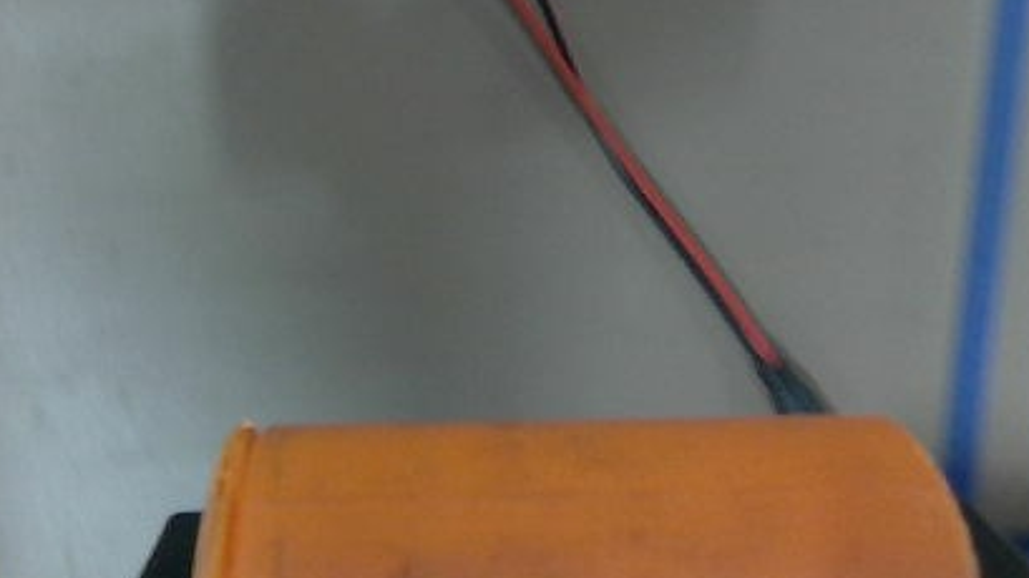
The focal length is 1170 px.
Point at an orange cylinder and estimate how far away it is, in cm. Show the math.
Location: (761, 564)
Opposite edges: (197, 566), (974, 566)
Span in pixels = 974 - 197 = 777 px
True span ≈ 7.4 cm
Distance = focal length × true span / span in pixels = 1170 × 7.4 / 777 = 11.1 cm
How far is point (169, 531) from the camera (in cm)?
12.5
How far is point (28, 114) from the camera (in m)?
0.24
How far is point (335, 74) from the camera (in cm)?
24.4
